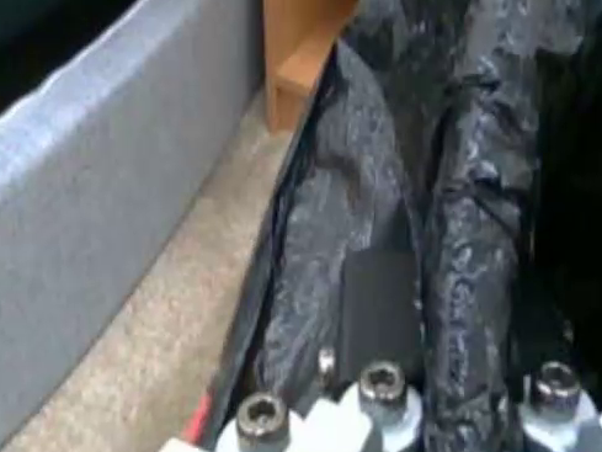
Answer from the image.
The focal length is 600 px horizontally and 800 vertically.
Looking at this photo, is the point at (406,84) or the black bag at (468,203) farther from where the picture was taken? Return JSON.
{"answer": "point at (406,84)"}
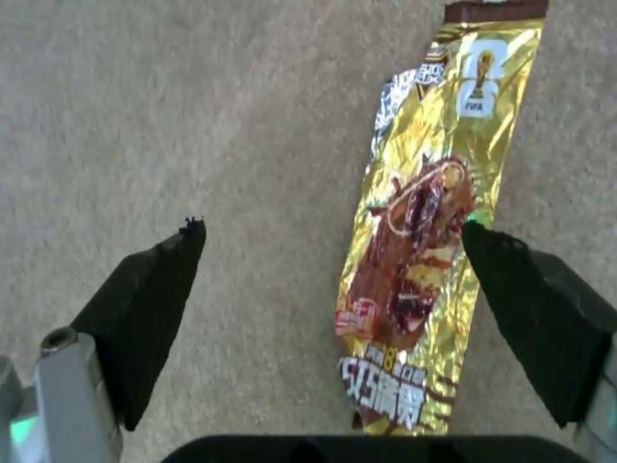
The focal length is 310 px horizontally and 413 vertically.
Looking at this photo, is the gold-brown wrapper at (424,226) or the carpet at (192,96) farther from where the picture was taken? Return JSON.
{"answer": "carpet"}
